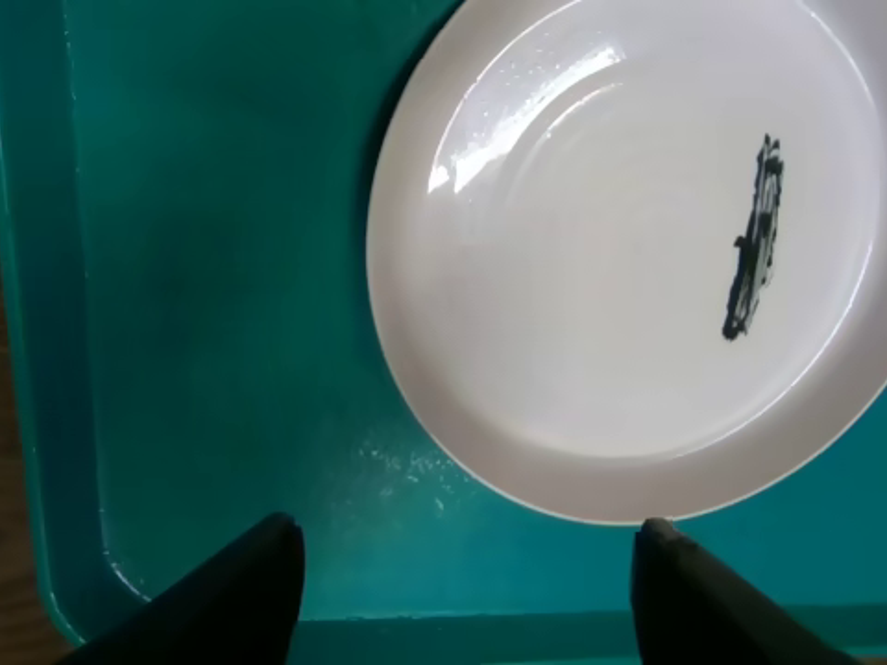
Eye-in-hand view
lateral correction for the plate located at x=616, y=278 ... right
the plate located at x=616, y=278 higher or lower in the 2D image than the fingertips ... higher
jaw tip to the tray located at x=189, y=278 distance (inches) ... 5.0
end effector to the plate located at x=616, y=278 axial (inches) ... 4.4
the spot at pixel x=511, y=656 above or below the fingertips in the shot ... below
